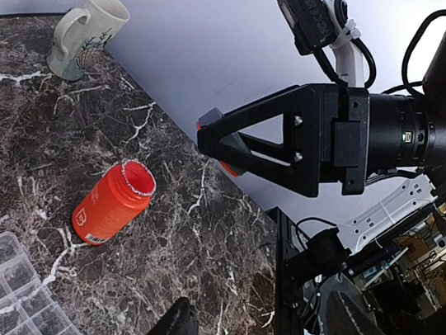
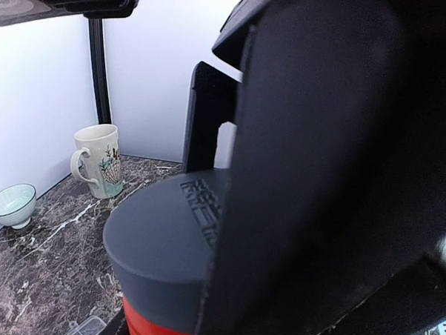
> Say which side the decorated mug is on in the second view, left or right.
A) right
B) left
B)
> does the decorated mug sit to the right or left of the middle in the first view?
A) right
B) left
B)
